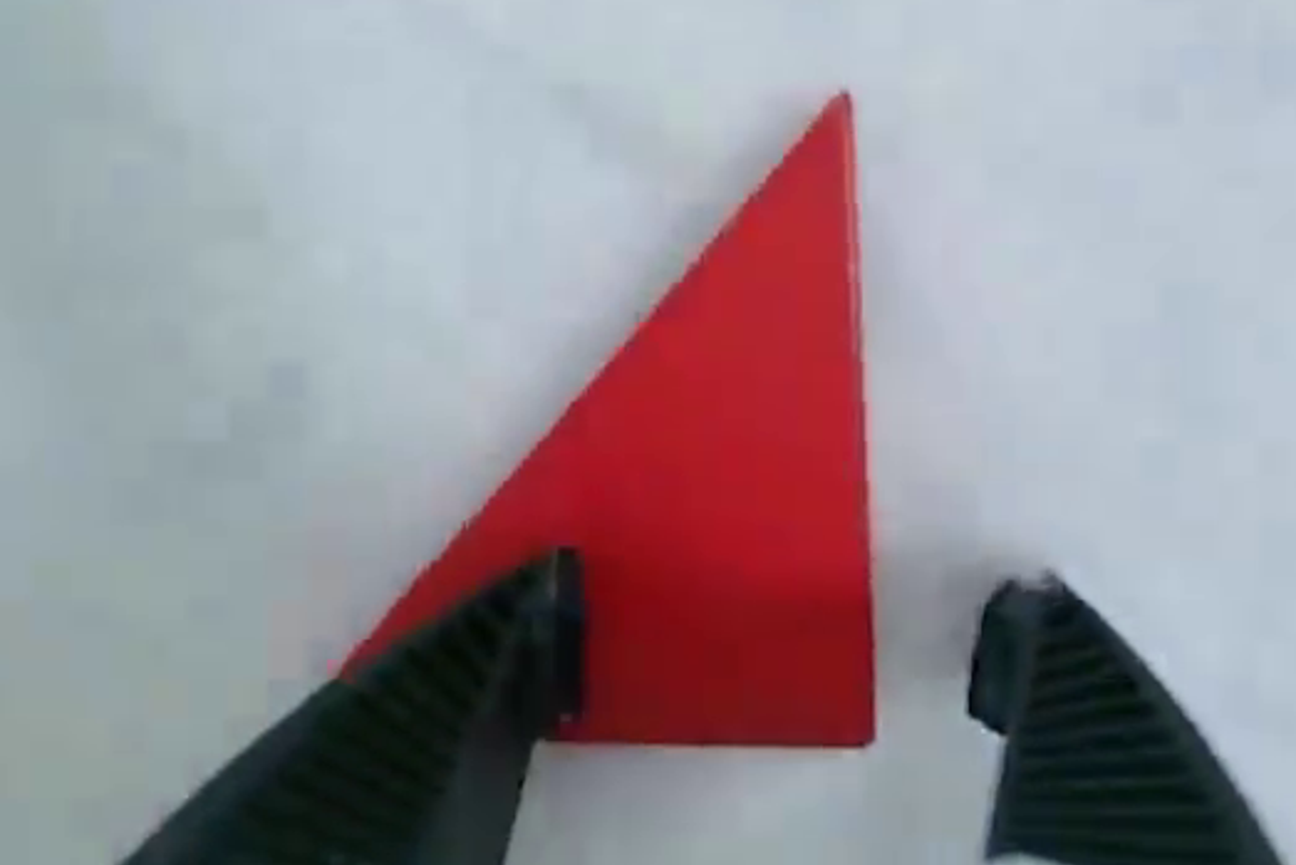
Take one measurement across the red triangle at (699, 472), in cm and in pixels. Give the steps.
Actual span: about 4.2 cm
Edges: (595, 381), (871, 622)
Span in pixels = sqrt((871 - 595)^2 + (622 - 381)^2) = 366 px
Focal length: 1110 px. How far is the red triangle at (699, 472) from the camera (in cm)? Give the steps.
Distance from the camera = focal length * actual span / span in pixels = 1110 * 4.2 / 366 = 12.7 cm
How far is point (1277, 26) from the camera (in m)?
0.114
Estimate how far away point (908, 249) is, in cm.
12.6
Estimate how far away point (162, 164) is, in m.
0.137
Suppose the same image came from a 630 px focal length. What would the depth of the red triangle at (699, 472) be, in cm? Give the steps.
Distance from the camera = focal length * actual span / span in pixels = 630 * 4.2 / 366 = 7.2 cm
